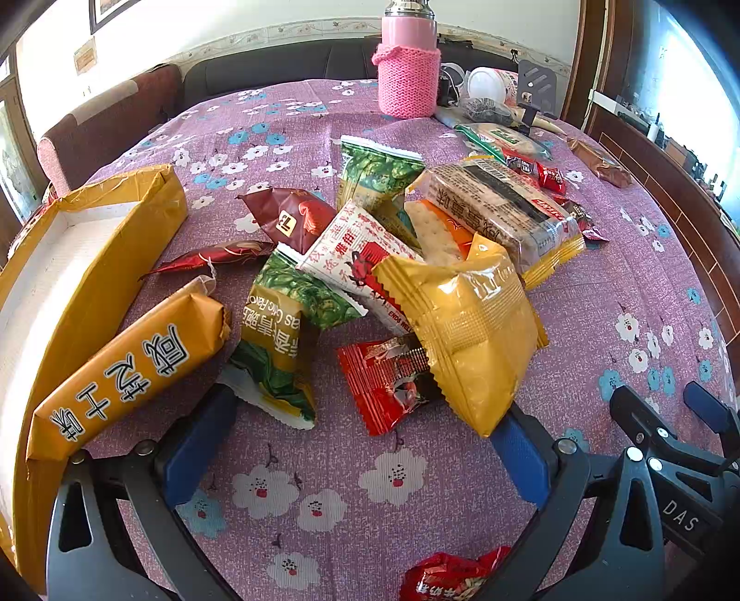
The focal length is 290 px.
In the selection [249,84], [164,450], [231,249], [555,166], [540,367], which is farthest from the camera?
[249,84]

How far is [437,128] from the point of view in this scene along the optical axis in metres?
0.289

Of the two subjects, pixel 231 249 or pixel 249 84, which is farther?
pixel 249 84

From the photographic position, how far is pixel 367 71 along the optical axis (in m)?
1.004

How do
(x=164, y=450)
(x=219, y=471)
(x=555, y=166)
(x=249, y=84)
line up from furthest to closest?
1. (x=249, y=84)
2. (x=555, y=166)
3. (x=219, y=471)
4. (x=164, y=450)

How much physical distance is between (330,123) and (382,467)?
1.048ft

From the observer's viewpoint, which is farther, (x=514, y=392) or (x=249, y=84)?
(x=249, y=84)

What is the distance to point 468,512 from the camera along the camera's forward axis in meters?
0.083

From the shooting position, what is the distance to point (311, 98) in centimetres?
38.8

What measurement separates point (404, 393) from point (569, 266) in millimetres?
154

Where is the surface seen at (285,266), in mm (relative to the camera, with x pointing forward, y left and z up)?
(110, 28, 14)

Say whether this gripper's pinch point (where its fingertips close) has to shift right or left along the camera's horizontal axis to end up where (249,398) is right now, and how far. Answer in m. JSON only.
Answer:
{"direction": "left", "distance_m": 0.044}

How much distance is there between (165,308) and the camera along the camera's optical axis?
93 mm

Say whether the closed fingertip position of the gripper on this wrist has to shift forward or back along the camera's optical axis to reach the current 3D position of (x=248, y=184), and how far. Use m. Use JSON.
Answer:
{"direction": "forward", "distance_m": 0.081}

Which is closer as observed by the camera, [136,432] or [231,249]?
[136,432]

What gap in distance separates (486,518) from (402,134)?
30.5cm

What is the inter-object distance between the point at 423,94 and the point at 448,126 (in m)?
0.053

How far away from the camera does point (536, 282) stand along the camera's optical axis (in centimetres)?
11.6

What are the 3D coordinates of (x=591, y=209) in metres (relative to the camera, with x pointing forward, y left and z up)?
(0.193, -0.226, 0.090)

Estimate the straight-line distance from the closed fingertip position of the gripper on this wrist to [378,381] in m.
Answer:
0.027

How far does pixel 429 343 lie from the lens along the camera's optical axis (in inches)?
3.33

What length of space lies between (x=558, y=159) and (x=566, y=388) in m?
0.322

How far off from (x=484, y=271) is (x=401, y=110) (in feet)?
1.044

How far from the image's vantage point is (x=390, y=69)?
26.0cm

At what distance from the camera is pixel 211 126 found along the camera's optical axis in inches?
13.28

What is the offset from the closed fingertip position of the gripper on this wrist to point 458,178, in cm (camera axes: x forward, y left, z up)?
(1.3, -5.8, 10.5)

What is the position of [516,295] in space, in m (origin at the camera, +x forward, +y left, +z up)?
(0.093, -0.059, 0.003)
